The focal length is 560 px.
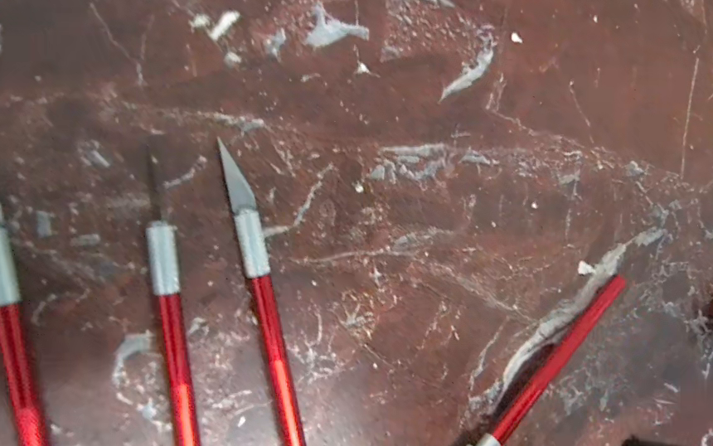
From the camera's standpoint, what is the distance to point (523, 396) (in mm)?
231

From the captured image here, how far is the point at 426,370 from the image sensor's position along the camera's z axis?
0.216 m

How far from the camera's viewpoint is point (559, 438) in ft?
0.794

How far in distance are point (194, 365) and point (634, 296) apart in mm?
205

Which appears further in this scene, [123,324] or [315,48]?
[315,48]

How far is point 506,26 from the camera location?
0.238 metres

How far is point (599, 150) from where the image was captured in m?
0.258

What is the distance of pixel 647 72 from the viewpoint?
0.895 ft

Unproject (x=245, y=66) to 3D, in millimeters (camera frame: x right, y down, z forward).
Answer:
(-38, -50, 192)

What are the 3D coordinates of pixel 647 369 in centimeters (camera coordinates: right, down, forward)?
(14.3, 6.7, 26.6)

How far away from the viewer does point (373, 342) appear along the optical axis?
208mm

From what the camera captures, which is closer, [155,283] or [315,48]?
[155,283]

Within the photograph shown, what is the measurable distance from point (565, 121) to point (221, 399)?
18.2 cm

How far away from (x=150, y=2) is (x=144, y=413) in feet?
0.399

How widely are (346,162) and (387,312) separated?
2.17 inches

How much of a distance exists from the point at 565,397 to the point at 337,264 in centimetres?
12.4

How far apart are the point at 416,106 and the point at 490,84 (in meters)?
0.038

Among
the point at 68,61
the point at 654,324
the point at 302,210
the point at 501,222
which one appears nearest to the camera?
the point at 68,61

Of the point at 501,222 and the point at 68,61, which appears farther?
the point at 501,222

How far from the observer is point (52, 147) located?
168mm

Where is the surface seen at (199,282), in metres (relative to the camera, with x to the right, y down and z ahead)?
(-0.051, 0.018, 0.183)

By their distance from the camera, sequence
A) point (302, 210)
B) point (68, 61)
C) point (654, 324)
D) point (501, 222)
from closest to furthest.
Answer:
point (68, 61)
point (302, 210)
point (501, 222)
point (654, 324)

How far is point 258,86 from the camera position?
0.635 feet
